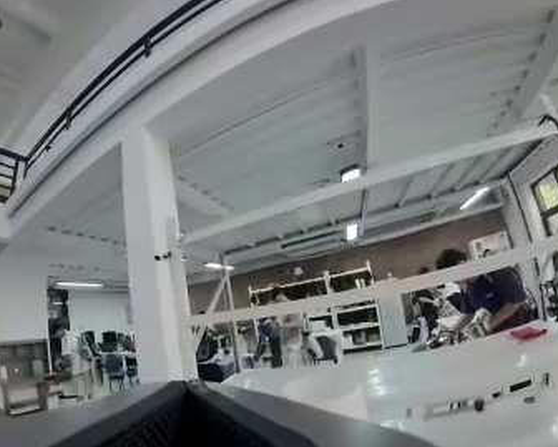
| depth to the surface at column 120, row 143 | 4.7ft |
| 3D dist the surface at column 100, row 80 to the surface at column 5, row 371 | 14.4ft |
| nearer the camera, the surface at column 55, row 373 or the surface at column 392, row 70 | The surface at column 392, row 70 |
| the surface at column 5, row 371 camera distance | 6.0ft |
